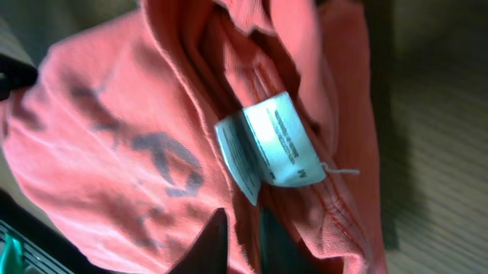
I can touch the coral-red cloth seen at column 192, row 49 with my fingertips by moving 21 mm to the left, 61 mm up and 37 mm forward.
